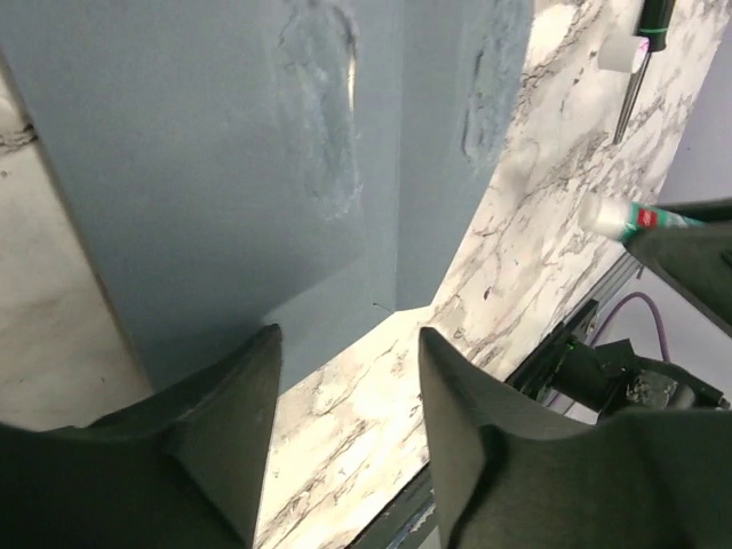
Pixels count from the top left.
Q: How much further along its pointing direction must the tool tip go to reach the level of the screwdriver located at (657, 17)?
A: 236mm
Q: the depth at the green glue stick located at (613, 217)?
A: 203mm
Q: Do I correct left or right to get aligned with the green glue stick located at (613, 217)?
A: right
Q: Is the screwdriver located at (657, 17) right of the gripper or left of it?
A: right
